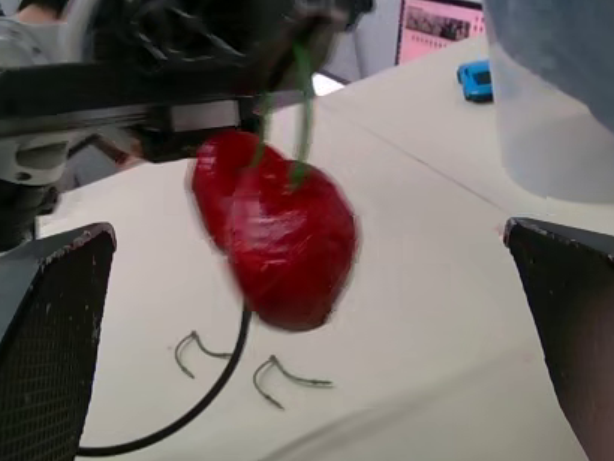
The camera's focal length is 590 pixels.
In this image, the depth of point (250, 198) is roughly 4 in.
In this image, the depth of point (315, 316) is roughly 4 in.
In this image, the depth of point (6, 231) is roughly 11 in.
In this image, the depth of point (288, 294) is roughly 4 in.
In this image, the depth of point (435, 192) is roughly 21 in.
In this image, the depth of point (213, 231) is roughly 4 in.
